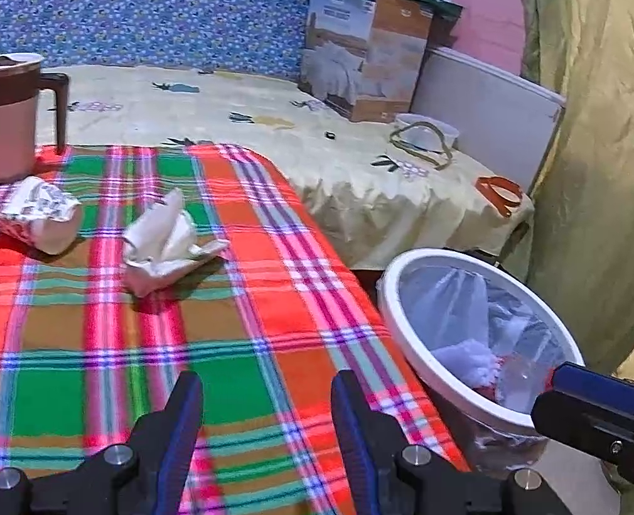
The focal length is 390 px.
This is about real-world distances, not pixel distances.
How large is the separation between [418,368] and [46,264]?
293 mm

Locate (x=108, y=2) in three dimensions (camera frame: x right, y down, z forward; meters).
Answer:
(-0.698, -0.934, 1.012)

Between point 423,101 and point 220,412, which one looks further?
point 423,101

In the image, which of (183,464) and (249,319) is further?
(249,319)

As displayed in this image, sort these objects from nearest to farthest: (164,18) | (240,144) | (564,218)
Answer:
(240,144)
(564,218)
(164,18)

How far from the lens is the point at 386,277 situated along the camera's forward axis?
35.3 centimetres

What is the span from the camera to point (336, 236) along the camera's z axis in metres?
0.767

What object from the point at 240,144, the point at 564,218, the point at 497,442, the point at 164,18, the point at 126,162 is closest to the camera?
the point at 497,442

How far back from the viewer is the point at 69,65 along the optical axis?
107.3cm

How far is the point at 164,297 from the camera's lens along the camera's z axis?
253 millimetres

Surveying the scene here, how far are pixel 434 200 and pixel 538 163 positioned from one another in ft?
1.671

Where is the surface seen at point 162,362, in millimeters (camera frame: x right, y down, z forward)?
(-90, 61, 209)

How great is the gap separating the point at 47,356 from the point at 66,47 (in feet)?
4.550

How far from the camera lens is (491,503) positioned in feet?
0.219

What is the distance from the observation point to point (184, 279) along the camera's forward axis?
273 millimetres

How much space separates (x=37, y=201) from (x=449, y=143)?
126.3cm

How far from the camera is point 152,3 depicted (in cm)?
109.8

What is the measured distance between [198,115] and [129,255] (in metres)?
0.804

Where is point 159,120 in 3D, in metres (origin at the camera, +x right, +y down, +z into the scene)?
(-0.361, -0.330, 0.818)

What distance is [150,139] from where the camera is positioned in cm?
70.2

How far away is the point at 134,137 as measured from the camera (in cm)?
68.9

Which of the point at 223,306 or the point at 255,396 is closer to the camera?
the point at 255,396

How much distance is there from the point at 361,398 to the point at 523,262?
117.5 cm
